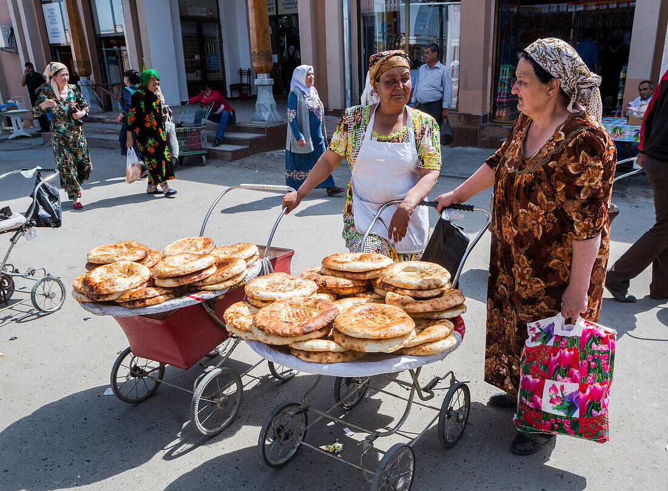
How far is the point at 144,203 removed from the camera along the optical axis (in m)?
8.62

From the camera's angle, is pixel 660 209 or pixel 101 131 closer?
pixel 660 209

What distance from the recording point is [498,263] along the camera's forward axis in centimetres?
295

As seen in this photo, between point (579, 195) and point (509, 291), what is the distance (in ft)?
2.35

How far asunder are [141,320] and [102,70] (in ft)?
62.4

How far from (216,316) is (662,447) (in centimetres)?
266

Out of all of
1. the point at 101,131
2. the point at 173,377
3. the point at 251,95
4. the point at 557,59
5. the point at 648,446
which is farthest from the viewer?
the point at 251,95

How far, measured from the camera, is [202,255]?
3000 mm

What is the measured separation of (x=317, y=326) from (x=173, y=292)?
37.8 inches

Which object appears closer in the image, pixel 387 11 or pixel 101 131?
pixel 387 11

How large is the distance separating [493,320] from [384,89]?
1537 millimetres

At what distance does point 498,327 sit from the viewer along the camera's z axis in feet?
9.93

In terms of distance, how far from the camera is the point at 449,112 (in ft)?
37.1

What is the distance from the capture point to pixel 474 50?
1059cm

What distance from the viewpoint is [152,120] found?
326 inches

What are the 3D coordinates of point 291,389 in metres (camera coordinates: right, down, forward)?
(-0.30, 1.02, 3.61)

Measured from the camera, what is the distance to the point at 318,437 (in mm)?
3092

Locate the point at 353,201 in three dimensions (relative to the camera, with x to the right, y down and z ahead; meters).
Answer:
(0.13, -0.30, 3.47)

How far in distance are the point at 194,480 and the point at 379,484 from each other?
1048 mm

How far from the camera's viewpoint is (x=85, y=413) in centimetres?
340

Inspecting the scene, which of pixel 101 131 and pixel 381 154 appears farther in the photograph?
pixel 101 131

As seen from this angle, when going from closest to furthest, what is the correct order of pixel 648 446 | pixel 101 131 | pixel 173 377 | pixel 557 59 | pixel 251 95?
pixel 557 59, pixel 648 446, pixel 173 377, pixel 101 131, pixel 251 95

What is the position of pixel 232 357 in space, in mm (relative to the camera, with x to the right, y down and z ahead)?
(-802, 886, 4027)
